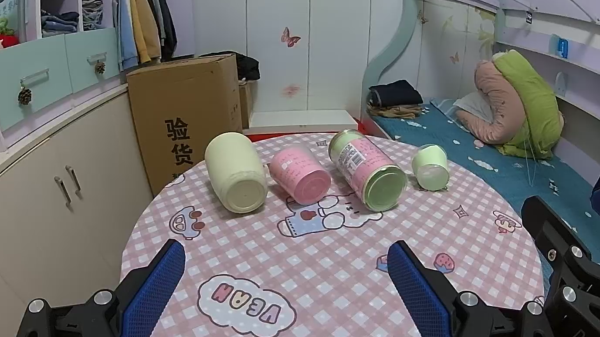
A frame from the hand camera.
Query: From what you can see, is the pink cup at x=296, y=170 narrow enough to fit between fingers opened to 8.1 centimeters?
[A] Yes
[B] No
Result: [A] Yes
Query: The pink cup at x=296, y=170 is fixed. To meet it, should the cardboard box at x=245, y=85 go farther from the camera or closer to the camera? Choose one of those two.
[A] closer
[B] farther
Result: [A] closer
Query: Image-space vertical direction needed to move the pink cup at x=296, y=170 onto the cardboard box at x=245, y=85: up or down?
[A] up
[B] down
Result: [A] up
